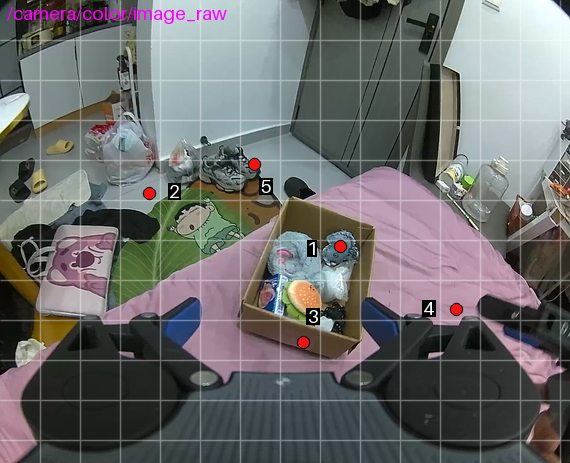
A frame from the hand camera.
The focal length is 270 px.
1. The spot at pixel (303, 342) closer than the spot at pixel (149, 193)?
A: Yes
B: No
A
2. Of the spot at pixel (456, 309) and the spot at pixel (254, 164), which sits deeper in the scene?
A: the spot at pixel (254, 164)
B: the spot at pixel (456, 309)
A
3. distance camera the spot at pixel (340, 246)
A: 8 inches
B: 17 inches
B
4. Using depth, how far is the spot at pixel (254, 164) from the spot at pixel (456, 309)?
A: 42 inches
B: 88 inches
A
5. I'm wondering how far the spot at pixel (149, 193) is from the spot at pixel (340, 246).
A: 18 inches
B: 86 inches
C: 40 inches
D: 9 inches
C
